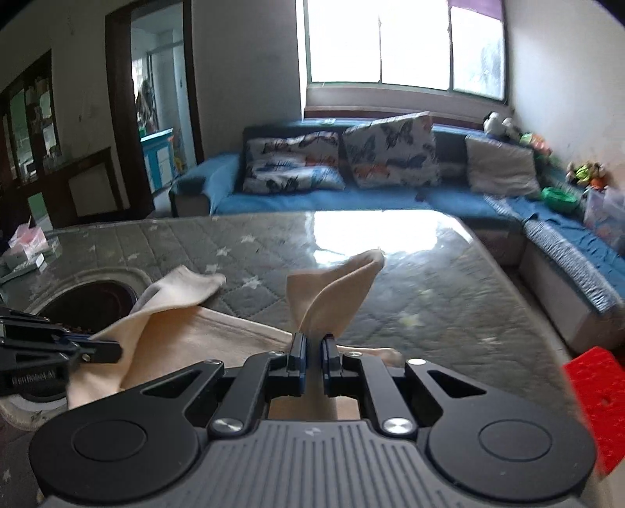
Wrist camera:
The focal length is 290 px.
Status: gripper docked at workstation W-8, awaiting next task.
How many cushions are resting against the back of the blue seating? There are three cushions.
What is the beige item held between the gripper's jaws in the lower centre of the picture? A piece of cloth
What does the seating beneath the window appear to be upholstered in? It appears to be upholstered in blue fabric.
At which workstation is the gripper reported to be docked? The gripper is docked at workstation W-8.
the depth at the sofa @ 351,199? 1.48m
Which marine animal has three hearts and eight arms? The octopus has three hearts and eight arms.
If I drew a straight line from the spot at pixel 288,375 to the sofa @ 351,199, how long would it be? 1.46m
